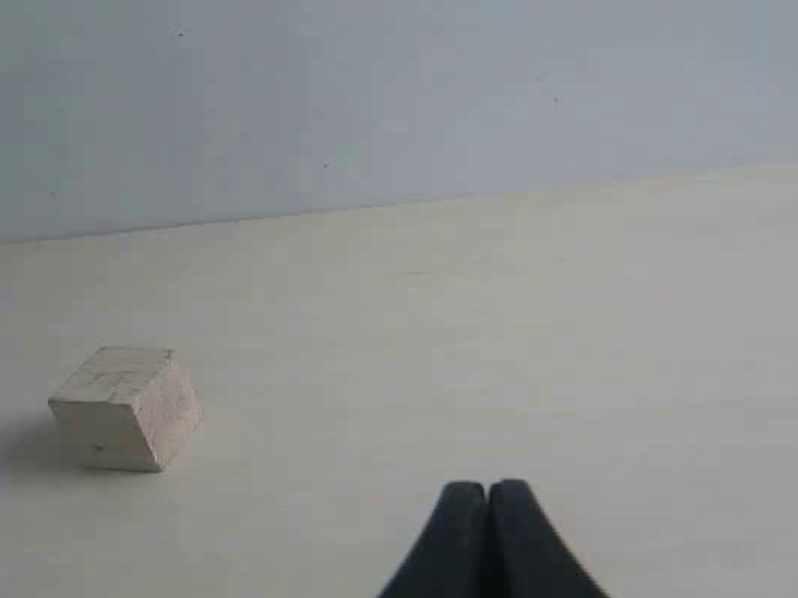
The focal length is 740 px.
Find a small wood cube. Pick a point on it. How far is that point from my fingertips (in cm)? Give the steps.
Where the fingertips would meet: at (487, 539), depth ~ 12.0 cm
Small wood cube: at (128, 408), depth ~ 38.1 cm
Ahead = object depth - fingertip depth = 38.1 - 12.0 = 26.1 cm
Right of the fingertips ~ -18.0 cm
Down from the fingertips ~ 0.6 cm
Distance = sqrt(ahead**2 + right**2 + down**2) = sqrt(26.1**2 + (-18.0)**2 + 0.6**2) = 31.7 cm
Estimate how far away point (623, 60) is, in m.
0.619
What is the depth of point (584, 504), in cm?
36.0
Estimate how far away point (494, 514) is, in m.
0.103
